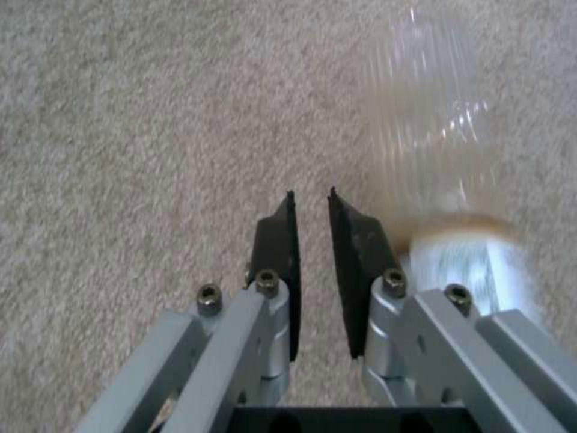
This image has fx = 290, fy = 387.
The point at (92, 85) has a depth from the camera of 18 cm.
Comparing the point at (414, 58) and the point at (490, 234), the more distant object is the point at (414, 58).
As far as I can tell, the point at (439, 253) is 16 cm from the camera.
In this photo, of the point at (175, 247) and the point at (226, 23), the more distant one is the point at (226, 23).
The image puts the point at (518, 261) at a depth of 17 cm.
